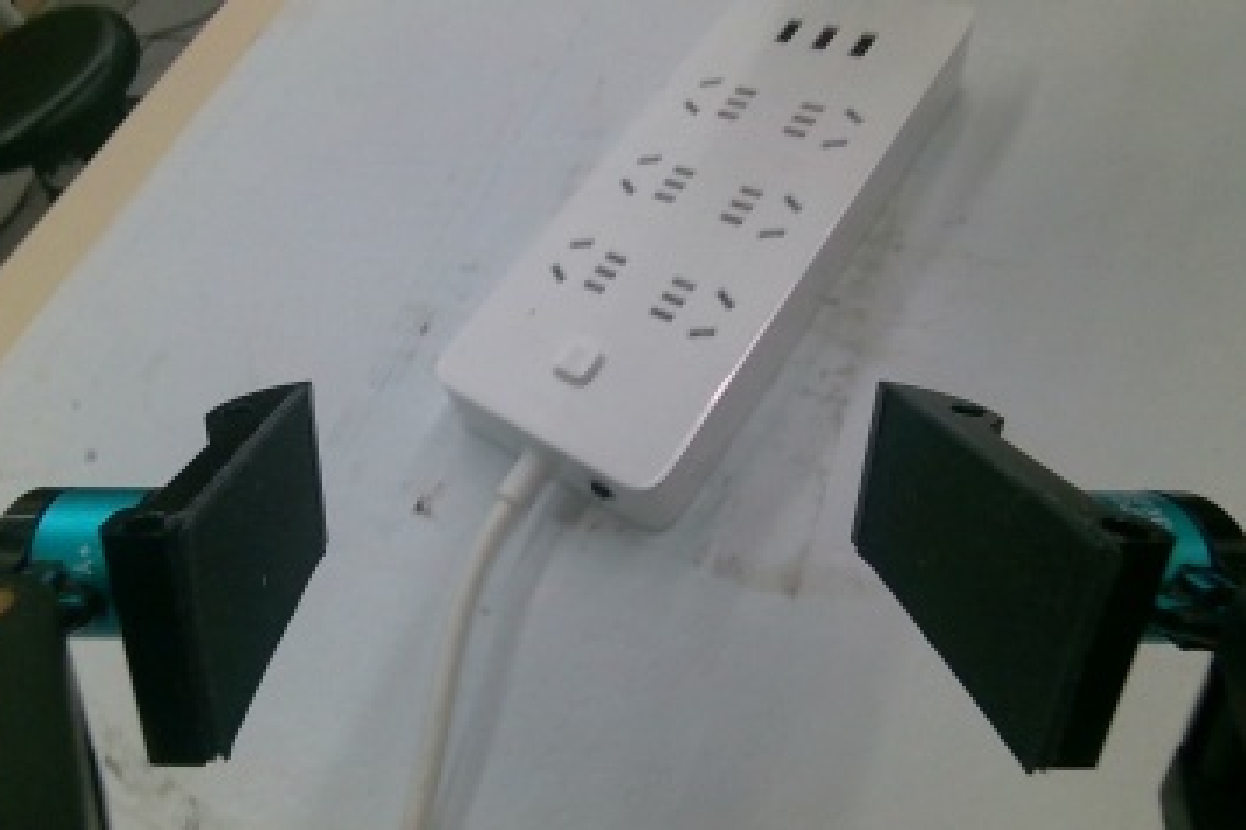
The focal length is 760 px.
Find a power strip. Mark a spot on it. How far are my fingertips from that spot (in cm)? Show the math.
Where the fingertips would meet: pixel (586, 470), depth ≈ 11.4 cm
Power strip: pixel (621, 348), depth ≈ 23.1 cm
Ahead = object depth − fingertip depth = 23.1 − 11.4 = 11.7 cm
Right of the fingertips ≈ 2.0 cm
Down from the fingertips ≈ -2.9 cm
Total distance = √(ahead² + right² + down²) = √(11.7² + 2.0² + (-2.9)²) = 12.2 cm
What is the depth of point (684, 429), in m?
0.212
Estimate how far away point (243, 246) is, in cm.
35.2
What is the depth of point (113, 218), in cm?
39.7
